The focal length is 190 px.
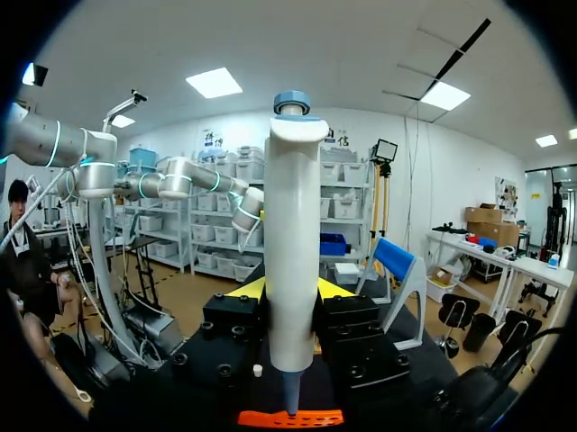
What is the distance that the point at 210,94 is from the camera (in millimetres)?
2143

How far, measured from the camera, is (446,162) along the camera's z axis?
239.8 cm

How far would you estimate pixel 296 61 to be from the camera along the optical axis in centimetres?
157.8

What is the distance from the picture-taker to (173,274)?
7.519ft

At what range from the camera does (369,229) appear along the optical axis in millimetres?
2049

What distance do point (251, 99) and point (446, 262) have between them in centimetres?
417.5

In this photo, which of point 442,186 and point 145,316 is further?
point 442,186

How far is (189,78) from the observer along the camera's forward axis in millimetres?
1662

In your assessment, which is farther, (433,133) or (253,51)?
(433,133)

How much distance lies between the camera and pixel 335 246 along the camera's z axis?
6.785 ft

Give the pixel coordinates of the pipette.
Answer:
[290,244]

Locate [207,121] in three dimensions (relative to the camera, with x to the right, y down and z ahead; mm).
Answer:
(-1498, -1568, 2868)

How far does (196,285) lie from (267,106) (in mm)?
2809

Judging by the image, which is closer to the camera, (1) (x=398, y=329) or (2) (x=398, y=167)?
(1) (x=398, y=329)

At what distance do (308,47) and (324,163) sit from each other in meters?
1.33

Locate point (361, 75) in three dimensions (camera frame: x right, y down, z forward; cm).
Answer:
(80.4, -157.0, 168.6)

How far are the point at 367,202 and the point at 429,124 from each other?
195.7 centimetres

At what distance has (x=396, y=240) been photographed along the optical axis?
8.400ft
